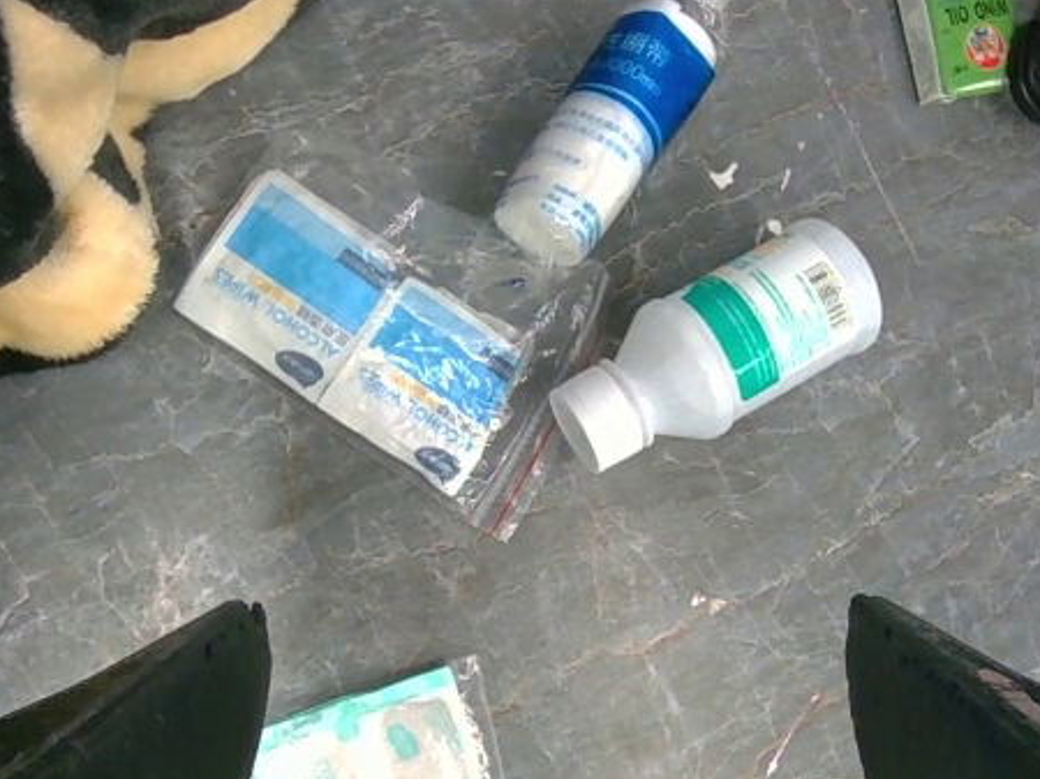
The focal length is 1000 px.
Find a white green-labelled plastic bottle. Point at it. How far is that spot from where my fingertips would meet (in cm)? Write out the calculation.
Where the fingertips would meet: pixel (553, 618), depth ≈ 14.9 cm
White green-labelled plastic bottle: pixel (731, 340), depth ≈ 28.8 cm
Forward = object depth − fingertip depth = 28.8 − 14.9 = 13.9 cm
Right of the fingertips ≈ 5.0 cm
Down from the fingertips ≈ -6.3 cm
Total distance = √(forward² + right² + down²) = √(13.9² + 5.0² + (-6.3)²) = 16.1 cm
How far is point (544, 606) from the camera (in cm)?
32.3
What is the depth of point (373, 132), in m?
0.31
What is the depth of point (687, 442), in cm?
33.3
